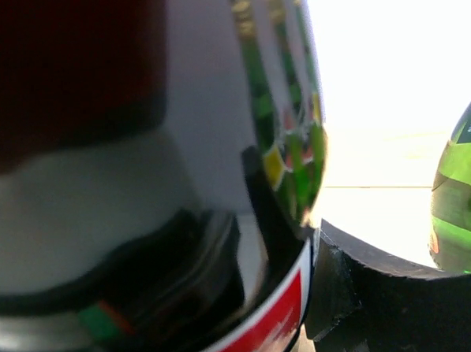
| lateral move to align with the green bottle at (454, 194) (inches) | 5.1 to the right |
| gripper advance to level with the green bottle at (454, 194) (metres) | 0.015 |
